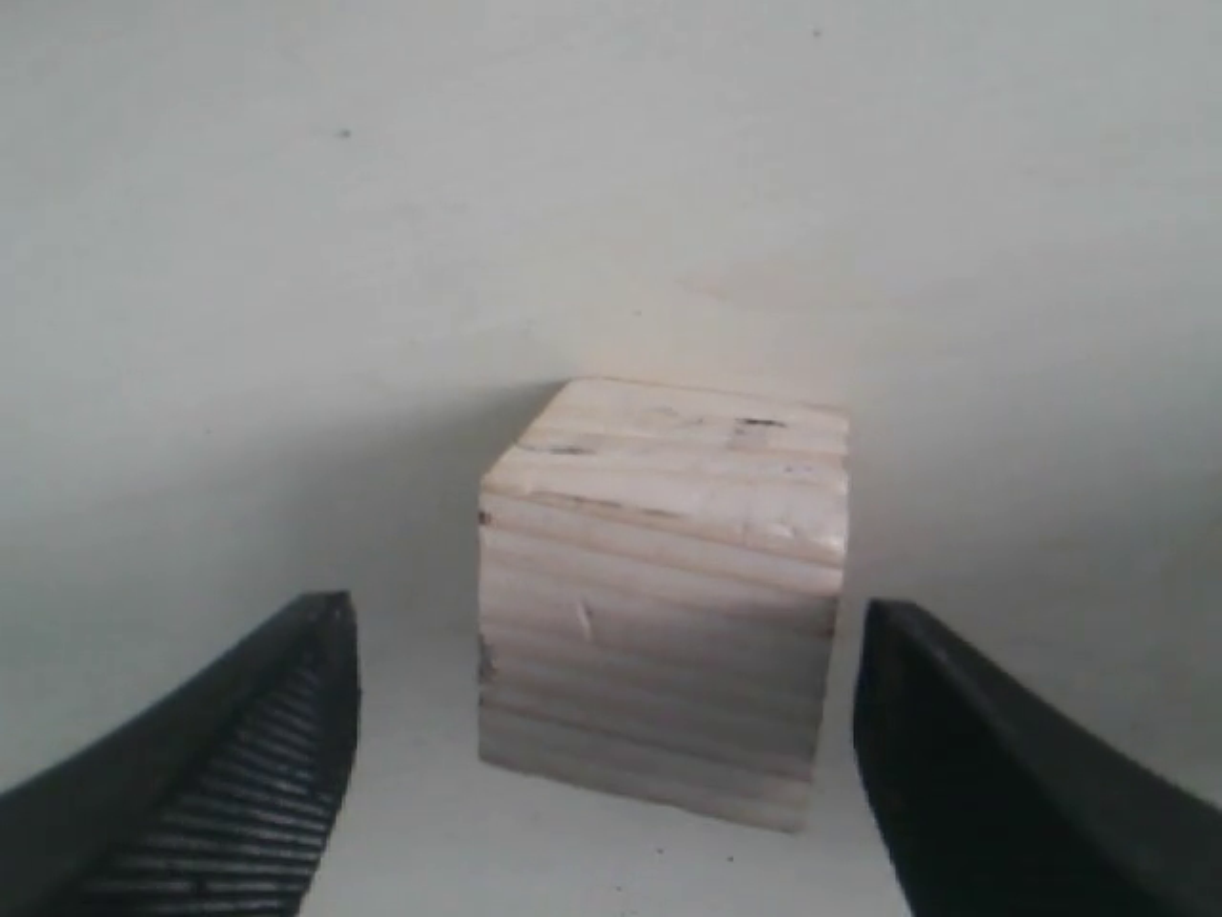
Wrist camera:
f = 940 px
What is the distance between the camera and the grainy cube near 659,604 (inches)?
5.1

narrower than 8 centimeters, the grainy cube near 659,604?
Yep

